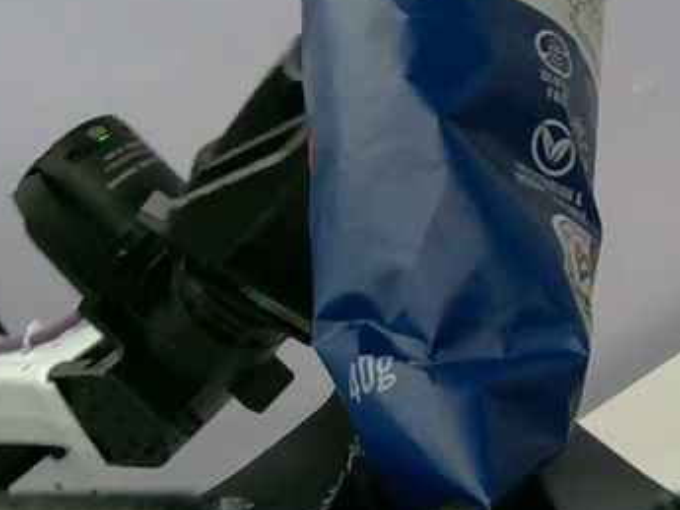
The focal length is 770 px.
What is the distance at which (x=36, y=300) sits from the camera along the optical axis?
778 millimetres

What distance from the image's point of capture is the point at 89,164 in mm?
323

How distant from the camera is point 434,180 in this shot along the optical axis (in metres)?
0.082

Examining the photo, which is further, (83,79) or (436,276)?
(83,79)

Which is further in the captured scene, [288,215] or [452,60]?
[288,215]

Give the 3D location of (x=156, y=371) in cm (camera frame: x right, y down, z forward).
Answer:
(-7.8, 5.0, 34.6)

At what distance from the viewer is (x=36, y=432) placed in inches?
17.20

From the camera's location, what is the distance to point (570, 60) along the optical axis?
9.4 cm

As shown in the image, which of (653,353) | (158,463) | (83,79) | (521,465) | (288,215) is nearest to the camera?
(521,465)

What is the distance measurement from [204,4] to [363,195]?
71.3cm

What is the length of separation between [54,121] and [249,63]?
0.186 metres

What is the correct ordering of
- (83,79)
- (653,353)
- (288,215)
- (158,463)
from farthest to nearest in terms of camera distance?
(653,353) > (83,79) > (158,463) > (288,215)

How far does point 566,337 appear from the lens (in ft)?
0.264

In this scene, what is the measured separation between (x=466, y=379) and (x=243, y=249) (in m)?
0.174

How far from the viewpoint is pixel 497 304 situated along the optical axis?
0.262 ft

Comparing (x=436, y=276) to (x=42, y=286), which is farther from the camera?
(x=42, y=286)

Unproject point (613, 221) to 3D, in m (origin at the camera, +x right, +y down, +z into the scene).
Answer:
(0.307, -0.038, 0.835)

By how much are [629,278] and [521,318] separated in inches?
32.66

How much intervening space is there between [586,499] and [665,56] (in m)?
0.844

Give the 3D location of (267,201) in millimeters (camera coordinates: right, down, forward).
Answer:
(-21, -16, 232)

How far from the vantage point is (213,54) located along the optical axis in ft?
2.489

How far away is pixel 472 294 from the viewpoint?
3.14 inches
